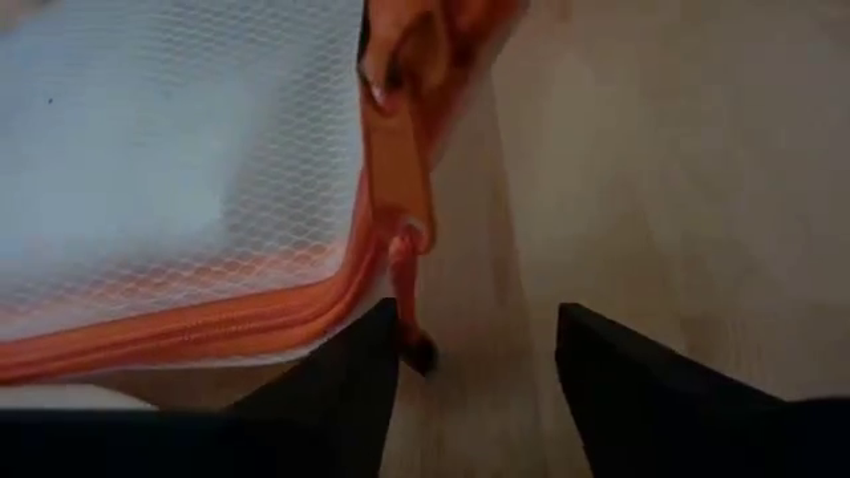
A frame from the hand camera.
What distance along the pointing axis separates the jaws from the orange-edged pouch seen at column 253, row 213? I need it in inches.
1.8 in

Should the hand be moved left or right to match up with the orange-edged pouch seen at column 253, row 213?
Left

